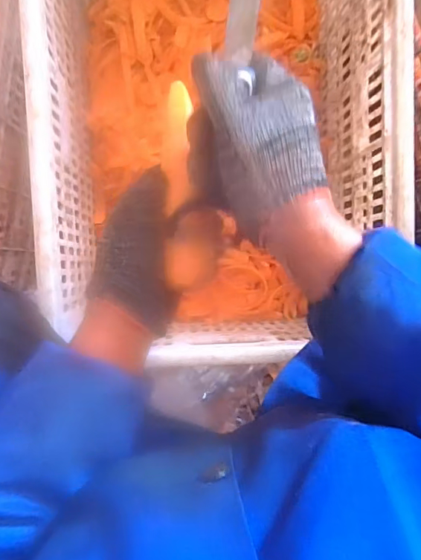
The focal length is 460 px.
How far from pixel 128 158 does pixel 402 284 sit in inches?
21.76

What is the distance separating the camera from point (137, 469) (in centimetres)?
30.0

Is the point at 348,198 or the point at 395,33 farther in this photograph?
the point at 348,198

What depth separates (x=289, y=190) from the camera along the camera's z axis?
11.43 inches

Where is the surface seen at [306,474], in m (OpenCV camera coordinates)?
(0.053, 0.110, 0.256)

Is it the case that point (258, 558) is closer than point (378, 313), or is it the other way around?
point (258, 558)

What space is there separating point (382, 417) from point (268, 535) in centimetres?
13.4

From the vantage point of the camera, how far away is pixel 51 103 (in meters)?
0.529

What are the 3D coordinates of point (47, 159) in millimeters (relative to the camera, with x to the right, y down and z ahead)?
(-183, -134, 504)

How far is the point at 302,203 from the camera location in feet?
0.963

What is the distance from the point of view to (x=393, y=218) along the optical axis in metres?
0.540

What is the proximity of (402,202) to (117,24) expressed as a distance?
0.542 meters

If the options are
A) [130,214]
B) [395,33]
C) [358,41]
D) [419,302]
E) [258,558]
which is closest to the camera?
[258,558]

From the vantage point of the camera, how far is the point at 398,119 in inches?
20.60

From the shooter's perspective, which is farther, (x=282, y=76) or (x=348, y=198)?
(x=348, y=198)

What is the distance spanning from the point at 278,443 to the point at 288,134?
0.196m

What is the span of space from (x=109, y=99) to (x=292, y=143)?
53.6 centimetres

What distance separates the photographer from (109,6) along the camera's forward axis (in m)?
0.754

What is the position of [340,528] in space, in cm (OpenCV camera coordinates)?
(6.0, 11.6, 21.2)

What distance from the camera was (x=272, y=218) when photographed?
11.60 inches

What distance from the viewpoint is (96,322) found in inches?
13.18

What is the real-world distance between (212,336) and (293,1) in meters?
0.564

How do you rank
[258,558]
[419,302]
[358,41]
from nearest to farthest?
[258,558]
[419,302]
[358,41]
